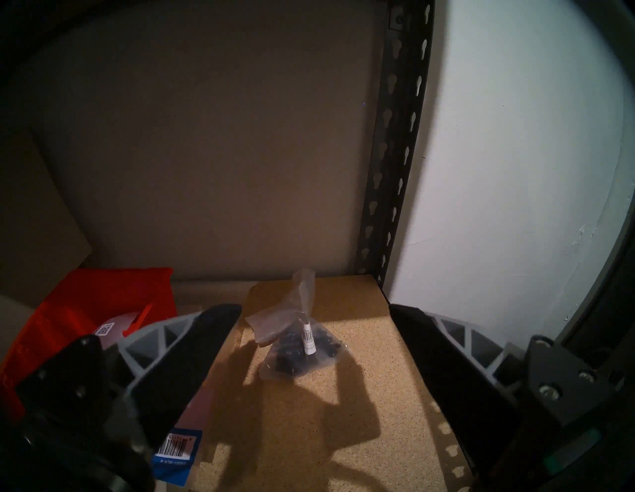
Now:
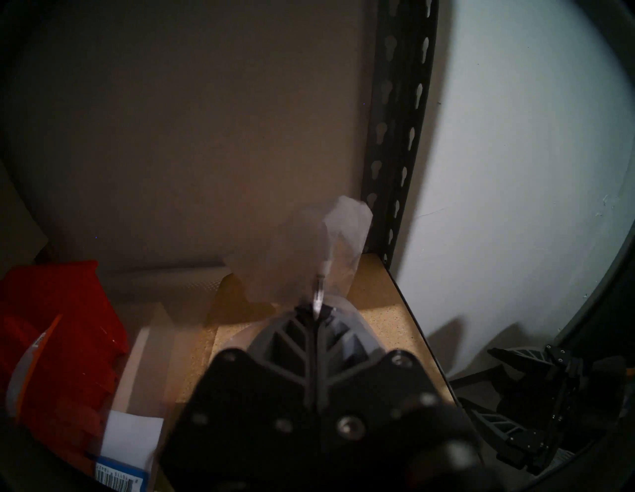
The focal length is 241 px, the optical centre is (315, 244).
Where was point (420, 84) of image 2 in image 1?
[407, 147]
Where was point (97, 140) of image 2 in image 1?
[150, 172]
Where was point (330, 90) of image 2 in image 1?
[340, 148]
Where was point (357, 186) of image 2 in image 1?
[358, 220]
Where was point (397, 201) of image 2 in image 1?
[389, 233]
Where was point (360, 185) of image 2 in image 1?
[360, 219]
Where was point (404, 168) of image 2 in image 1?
[394, 208]
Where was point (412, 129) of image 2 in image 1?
[400, 179]
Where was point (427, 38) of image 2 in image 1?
[414, 112]
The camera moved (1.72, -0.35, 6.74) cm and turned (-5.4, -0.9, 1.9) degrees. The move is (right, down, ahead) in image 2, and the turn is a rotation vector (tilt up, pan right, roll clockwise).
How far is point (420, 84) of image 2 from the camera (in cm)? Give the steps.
In image 1: (407, 147)
Lens distortion: too large to triangulate
Estimated depth ≈ 18.8 cm
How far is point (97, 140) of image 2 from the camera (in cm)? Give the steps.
In image 1: (150, 172)
Lens distortion: too large to triangulate
Estimated depth ≈ 20.0 cm
